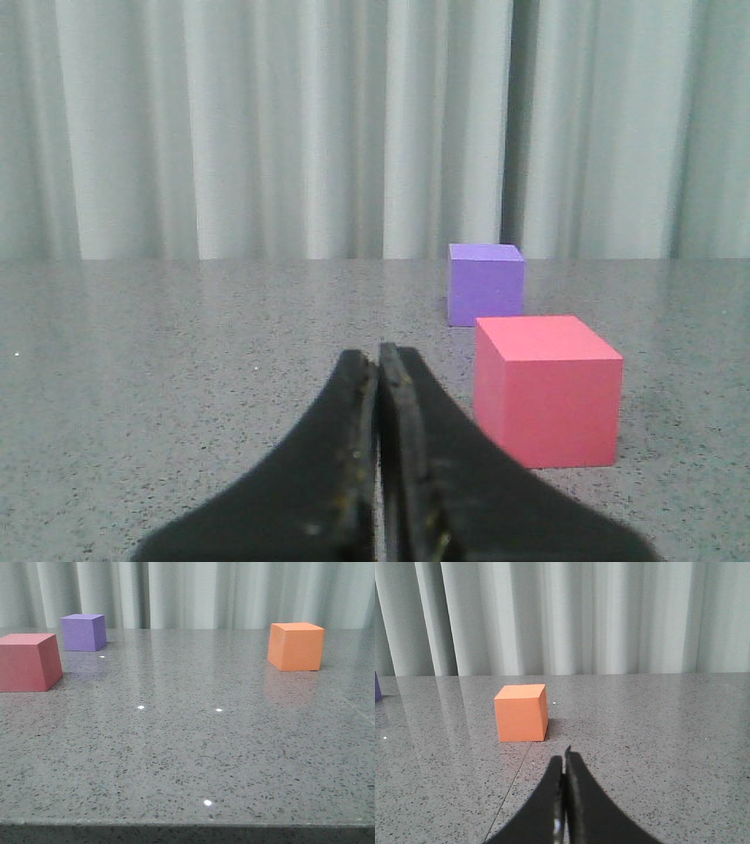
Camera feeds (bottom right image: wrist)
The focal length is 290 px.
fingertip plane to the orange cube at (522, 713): 0.244 m
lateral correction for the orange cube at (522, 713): left
